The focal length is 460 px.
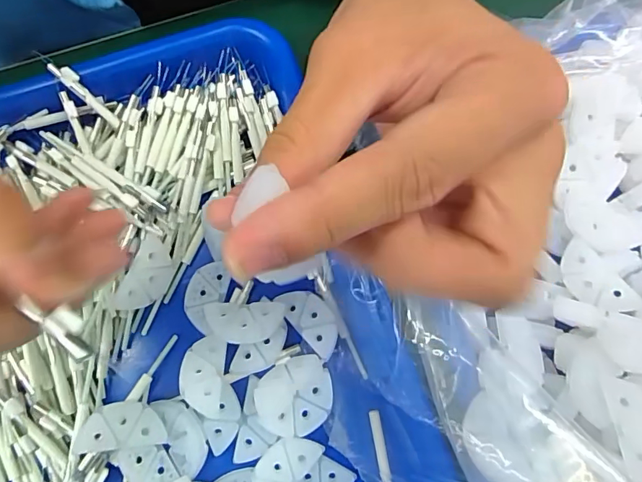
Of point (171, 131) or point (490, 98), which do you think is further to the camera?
point (171, 131)

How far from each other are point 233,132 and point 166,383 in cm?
13.3

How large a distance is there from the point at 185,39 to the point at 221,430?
20.2 centimetres

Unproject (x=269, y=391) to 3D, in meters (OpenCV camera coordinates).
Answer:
(-0.025, 0.071, 0.217)

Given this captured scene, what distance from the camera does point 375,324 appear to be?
21.5 centimetres

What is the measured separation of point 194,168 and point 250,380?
111 mm

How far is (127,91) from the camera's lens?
0.245 meters

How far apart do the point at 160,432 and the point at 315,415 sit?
2.85 inches

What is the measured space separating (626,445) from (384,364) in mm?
96

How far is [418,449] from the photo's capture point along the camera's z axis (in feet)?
0.698

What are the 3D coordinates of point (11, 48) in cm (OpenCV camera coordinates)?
(-17.1, -10.6, 24.2)

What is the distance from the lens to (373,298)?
0.705 ft

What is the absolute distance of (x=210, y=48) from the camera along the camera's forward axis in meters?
0.243

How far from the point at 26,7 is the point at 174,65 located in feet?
0.264

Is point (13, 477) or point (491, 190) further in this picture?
point (13, 477)

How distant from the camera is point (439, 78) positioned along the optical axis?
12.8 cm

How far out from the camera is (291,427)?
0.213m

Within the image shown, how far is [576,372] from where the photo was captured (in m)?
0.204

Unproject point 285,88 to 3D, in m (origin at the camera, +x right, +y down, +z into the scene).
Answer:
(-0.019, -0.080, 0.241)

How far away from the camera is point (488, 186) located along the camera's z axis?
0.131 meters

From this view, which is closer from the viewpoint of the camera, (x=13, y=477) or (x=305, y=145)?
(x=305, y=145)
